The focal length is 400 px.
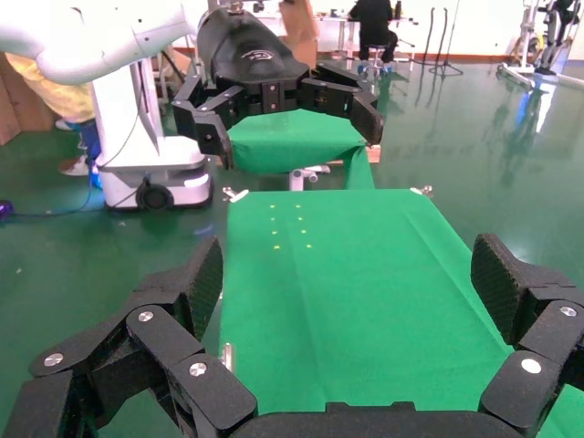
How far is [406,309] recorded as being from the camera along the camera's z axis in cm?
70.5

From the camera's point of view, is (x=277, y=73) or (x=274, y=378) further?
(x=274, y=378)

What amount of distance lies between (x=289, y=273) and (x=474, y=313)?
0.357 meters

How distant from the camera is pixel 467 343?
0.631 metres

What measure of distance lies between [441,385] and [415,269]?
0.880 ft

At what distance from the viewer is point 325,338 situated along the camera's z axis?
66.7 centimetres

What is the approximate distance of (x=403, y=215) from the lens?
3.158 feet

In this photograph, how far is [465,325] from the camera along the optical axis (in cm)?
66.6

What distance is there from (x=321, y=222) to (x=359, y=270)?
0.636ft

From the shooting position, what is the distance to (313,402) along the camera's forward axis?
569mm

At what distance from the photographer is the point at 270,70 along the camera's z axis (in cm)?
30.5

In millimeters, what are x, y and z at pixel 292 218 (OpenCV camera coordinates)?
(3, -1, 980)

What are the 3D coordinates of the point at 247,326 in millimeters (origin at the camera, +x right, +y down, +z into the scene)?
(-76, 187, 700)

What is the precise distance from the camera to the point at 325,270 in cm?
81.0

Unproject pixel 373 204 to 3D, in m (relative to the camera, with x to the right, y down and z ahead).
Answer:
(0.212, -0.036, 1.014)

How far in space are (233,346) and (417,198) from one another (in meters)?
0.618

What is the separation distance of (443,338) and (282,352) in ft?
0.885

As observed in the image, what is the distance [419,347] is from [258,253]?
0.389 m

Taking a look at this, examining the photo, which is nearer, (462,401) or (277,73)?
(277,73)

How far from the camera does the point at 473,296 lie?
72.1 centimetres
